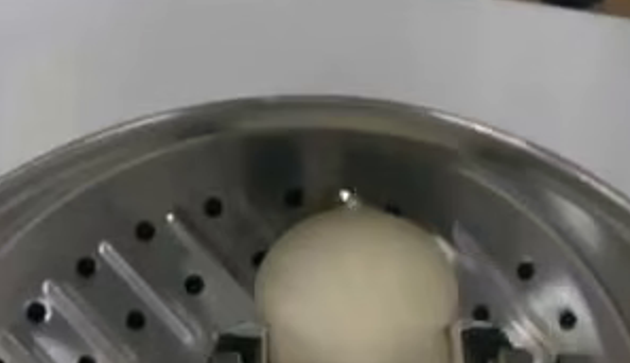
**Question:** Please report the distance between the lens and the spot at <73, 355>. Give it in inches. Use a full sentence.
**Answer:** The camera is separated from the spot at <73, 355> by 9.5 inches.

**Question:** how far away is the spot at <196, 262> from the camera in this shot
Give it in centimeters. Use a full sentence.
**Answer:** The spot at <196, 262> lies at roughly 24.2 centimeters from the camera.

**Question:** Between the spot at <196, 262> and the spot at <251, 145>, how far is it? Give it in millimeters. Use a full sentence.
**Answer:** The real-world distance between the spot at <251, 145> and the spot at <196, 262> is approximately 44 millimeters.

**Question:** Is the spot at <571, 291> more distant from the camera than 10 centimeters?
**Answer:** Yep

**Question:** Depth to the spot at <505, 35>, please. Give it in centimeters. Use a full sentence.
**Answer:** The spot at <505, 35> appears at a camera distance of 39.9 centimeters.

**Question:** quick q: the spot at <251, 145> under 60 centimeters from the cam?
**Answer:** Yep

